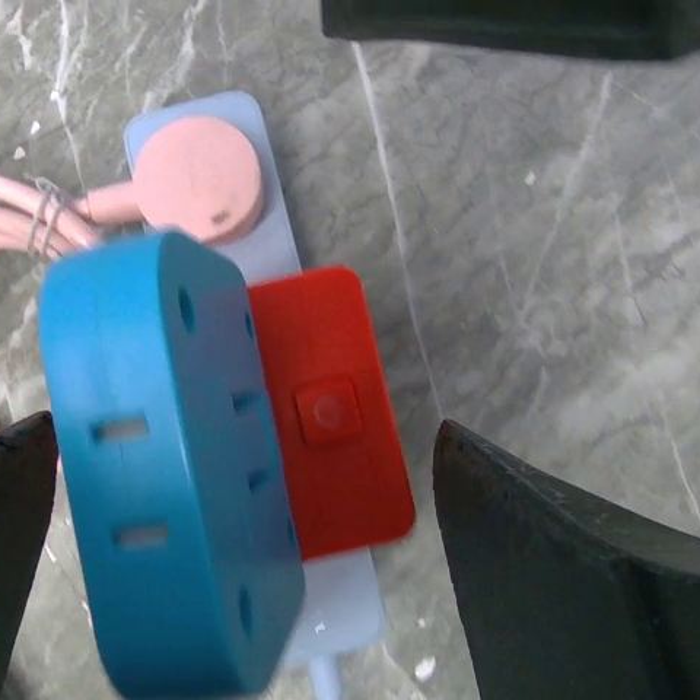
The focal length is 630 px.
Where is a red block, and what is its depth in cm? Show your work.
Pixel: (352, 502)
Edges: (303, 275), (361, 546)
Apparent size = sqrt((361 - 303)^2 + (546 - 275)^2) = 277 px
Physical size: about 5.7 cm
Distance = focal length * physical size / apparent size = 630 * 5.7 / 277 = 13.0 cm
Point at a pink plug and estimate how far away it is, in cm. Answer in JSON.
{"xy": [193, 190], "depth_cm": 17.6}
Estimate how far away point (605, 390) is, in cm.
21.5
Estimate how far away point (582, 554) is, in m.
0.08
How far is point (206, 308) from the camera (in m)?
0.09
